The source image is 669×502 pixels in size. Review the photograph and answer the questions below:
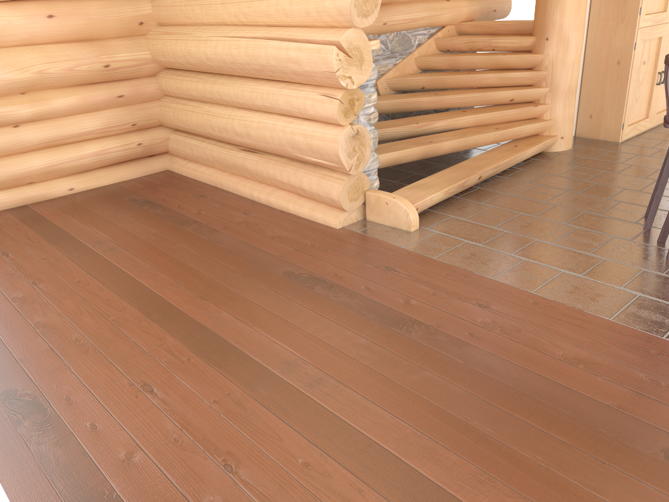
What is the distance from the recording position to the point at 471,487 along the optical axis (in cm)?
238

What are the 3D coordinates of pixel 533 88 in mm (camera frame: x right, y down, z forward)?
(2289, -1868, 6668)

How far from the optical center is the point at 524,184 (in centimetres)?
588

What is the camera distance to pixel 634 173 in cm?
602

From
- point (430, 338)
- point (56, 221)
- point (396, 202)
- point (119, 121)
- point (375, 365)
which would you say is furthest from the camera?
point (119, 121)

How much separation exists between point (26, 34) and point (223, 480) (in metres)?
5.20

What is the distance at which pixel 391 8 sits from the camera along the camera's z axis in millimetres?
6479

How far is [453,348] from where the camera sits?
330cm

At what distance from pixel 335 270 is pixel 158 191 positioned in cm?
293

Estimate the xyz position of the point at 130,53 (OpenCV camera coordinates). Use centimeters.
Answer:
(-225, -218, 638)

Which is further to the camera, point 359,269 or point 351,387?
point 359,269

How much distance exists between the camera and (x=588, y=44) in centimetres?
708

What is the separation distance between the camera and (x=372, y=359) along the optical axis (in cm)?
324

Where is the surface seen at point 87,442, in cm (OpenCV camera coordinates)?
(-118, 91, 275)

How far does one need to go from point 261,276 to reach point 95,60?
3.52 metres

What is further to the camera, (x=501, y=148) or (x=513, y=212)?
(x=501, y=148)

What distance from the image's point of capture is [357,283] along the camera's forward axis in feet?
13.4

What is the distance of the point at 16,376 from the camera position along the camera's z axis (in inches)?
129

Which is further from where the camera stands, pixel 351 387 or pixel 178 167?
pixel 178 167

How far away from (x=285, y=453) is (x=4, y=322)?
2374 millimetres

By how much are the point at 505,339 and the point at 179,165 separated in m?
4.82

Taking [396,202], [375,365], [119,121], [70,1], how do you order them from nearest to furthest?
[375,365] < [396,202] < [70,1] < [119,121]

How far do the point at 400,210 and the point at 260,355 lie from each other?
2079 millimetres
